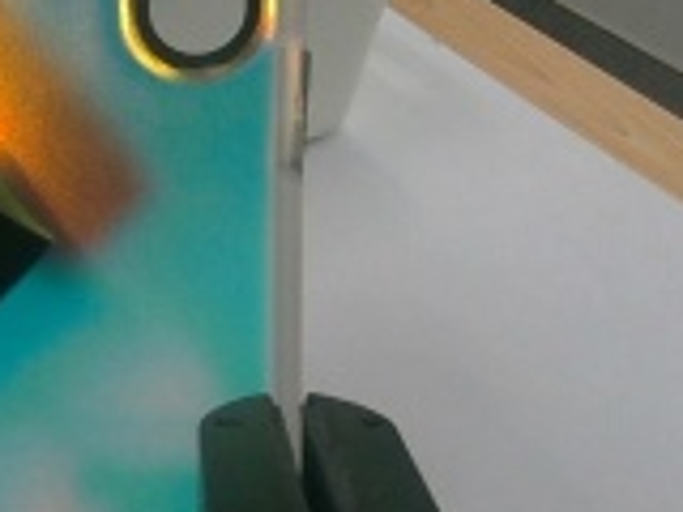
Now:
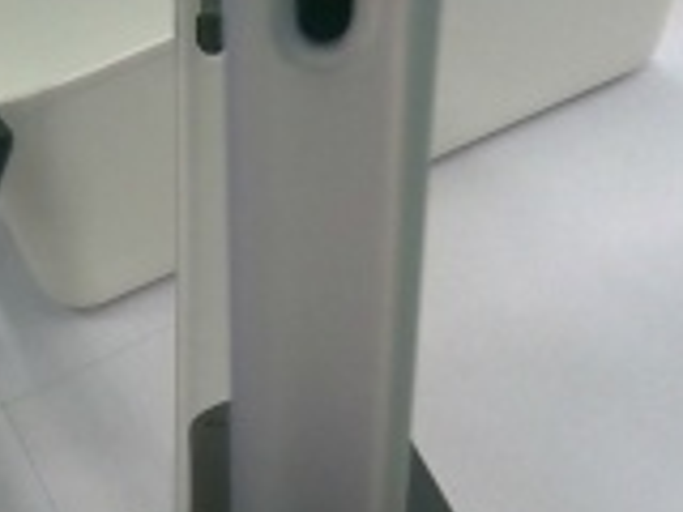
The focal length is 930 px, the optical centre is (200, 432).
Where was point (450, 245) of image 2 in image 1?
hidden
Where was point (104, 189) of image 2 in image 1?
out of view
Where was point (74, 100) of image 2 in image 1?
out of view
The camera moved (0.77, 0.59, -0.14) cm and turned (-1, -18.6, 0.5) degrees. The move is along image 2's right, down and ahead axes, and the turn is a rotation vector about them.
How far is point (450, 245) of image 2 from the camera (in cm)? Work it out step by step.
Same point in image 1: hidden, so can't triangulate
Depth ≈ 32.8 cm
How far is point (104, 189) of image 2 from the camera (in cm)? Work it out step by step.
Same point in image 1: out of view, so can't triangulate
Depth ≈ 29.1 cm
